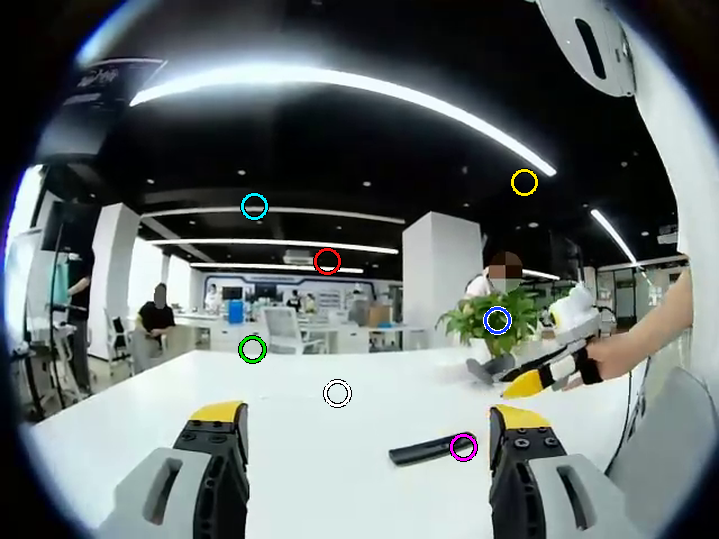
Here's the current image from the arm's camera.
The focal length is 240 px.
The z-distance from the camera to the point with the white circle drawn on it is 0.60 m.
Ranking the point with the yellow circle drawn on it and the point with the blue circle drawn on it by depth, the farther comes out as the point with the yellow circle drawn on it.
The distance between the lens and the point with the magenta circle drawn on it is 0.31 m.
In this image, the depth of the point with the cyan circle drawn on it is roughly 2.84 m.
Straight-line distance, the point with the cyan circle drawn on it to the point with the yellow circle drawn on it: 3.55 m.
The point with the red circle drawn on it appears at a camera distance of 4.73 m.
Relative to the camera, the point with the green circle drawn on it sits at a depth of 2.24 m.
